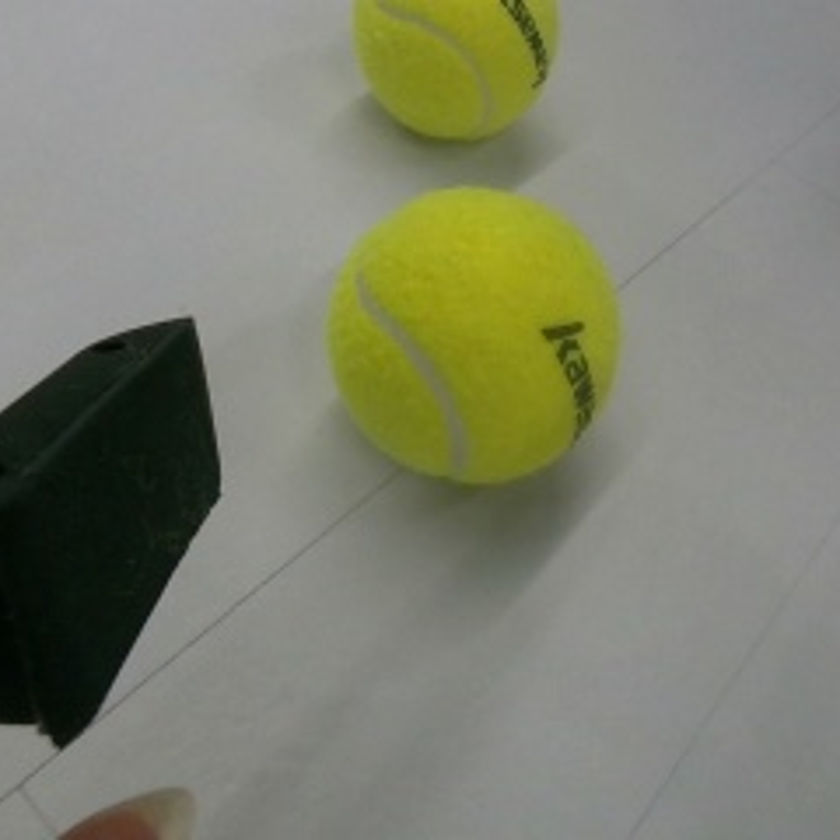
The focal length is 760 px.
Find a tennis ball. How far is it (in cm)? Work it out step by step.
Position in the image: (474, 299)
Edge pixels: (472, 190), (472, 481)
Apparent size = 481 − 190 = 291 px
Actual size ≈ 6.0 cm
Depth = focal length × actual size ÷ apparent size = 760 × 6.0 ÷ 291 = 15.7 cm
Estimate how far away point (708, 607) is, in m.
0.185
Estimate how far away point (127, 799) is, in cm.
14.0
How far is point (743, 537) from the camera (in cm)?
19.8
